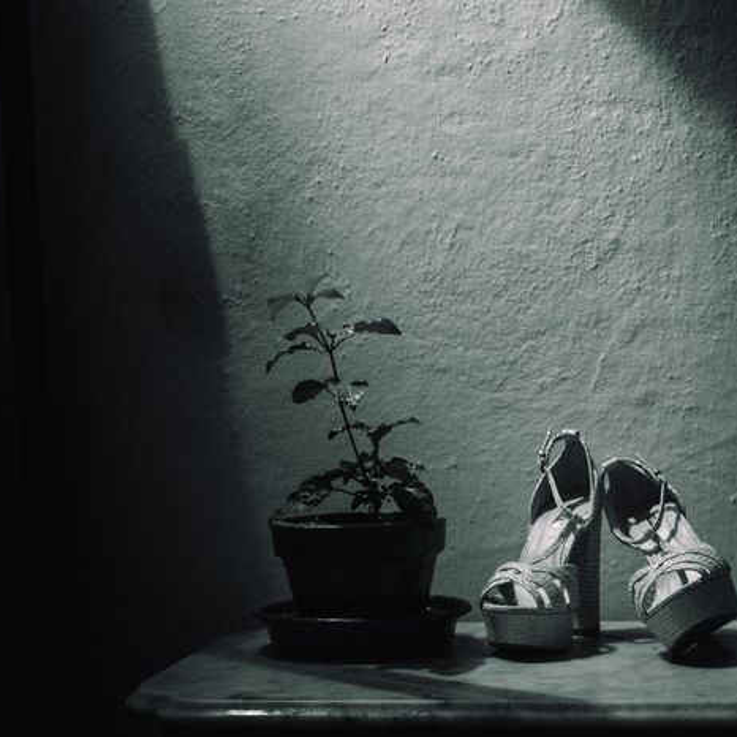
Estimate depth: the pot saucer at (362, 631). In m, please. 1.48 m
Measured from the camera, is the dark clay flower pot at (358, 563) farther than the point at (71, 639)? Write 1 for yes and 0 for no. 0
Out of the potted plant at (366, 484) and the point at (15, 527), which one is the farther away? The point at (15, 527)
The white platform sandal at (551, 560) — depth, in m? 1.56 m
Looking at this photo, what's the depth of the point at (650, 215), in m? 1.76 m
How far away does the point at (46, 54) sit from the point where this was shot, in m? 1.85 m
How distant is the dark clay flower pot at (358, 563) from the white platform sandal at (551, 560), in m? 0.19 m
